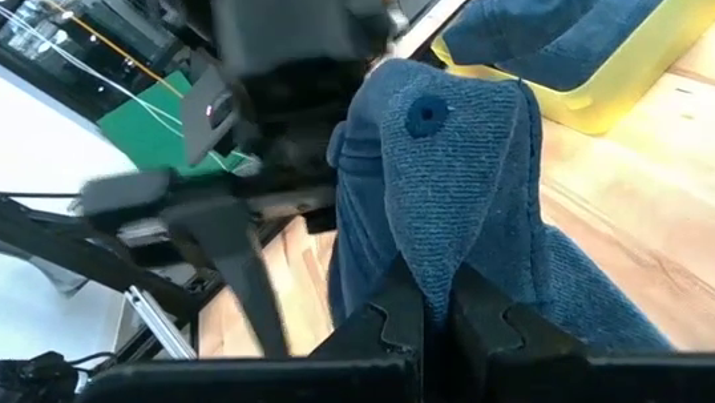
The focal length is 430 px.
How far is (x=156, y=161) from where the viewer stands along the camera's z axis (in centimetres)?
353.1

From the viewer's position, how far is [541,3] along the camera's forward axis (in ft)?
1.246

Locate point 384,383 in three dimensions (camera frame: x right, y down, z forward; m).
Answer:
(0.002, 0.015, 0.035)

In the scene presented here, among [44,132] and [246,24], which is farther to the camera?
[44,132]

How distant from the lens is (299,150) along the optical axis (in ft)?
0.614

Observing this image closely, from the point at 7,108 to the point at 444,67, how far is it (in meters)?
3.578

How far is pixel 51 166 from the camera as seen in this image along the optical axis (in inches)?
122.82

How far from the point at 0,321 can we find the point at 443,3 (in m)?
2.980

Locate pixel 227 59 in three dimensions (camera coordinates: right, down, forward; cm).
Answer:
(-4.3, -4.7, 14.5)

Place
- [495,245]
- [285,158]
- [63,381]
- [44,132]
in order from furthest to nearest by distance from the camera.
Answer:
[44,132]
[63,381]
[285,158]
[495,245]

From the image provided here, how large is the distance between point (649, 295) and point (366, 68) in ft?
0.828

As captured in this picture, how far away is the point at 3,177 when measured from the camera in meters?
2.852

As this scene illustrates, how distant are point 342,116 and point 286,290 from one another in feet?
1.390

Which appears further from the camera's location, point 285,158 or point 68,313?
point 68,313

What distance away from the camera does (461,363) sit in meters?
0.071

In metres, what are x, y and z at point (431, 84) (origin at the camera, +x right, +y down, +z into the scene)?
(0.017, -0.027, 0.096)

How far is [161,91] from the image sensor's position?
3239mm

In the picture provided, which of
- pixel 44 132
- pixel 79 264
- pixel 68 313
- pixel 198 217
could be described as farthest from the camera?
pixel 44 132

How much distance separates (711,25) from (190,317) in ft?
2.468

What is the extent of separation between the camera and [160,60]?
11.038ft

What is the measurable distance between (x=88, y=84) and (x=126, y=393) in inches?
157.31

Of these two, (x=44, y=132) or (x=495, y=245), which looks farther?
(x=44, y=132)

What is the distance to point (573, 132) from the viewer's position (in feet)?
1.295
